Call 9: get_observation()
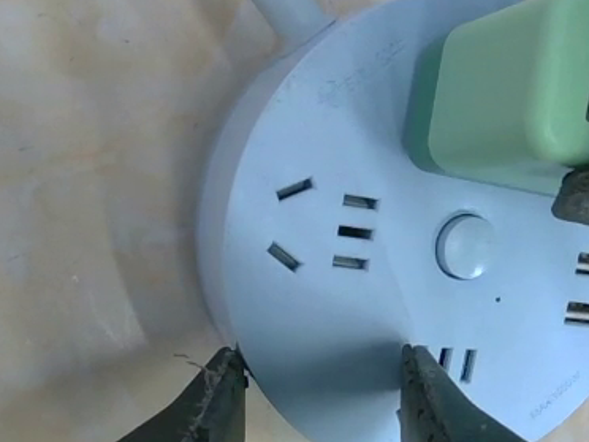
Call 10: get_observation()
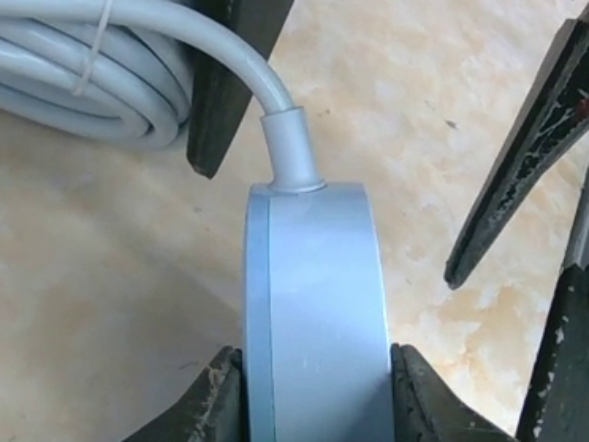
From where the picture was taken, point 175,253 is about 10 inches away.
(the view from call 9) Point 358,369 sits 6 inches from the camera.
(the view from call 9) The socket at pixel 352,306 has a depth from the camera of 6 inches.
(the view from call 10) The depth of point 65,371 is 8 inches.
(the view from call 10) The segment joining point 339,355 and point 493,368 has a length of 7 inches.
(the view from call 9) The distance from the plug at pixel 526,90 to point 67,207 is 4 inches.
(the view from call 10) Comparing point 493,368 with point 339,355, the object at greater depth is point 493,368.
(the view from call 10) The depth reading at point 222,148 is 7 inches.
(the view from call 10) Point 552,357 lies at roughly 12 inches from the camera.
